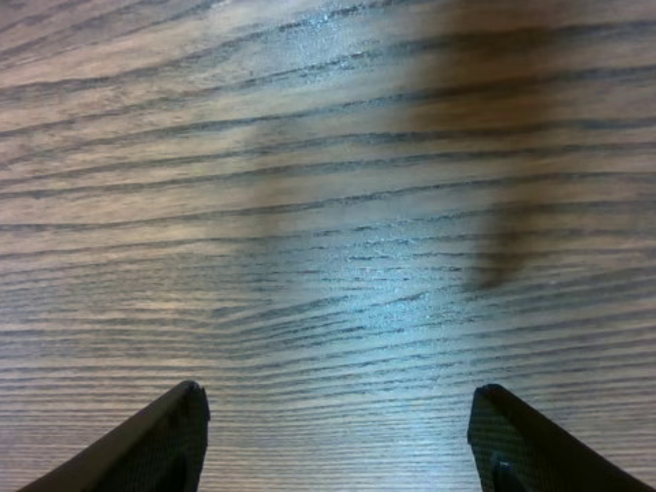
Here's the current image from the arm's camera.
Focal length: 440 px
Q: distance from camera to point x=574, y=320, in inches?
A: 4.3 inches
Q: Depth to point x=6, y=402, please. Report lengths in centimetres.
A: 17.0 centimetres
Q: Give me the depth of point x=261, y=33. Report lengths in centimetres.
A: 9.0 centimetres
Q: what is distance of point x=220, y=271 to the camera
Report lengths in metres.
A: 0.122 metres
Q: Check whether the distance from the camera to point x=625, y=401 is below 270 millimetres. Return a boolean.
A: True
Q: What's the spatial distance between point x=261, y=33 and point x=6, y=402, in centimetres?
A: 17.0 centimetres
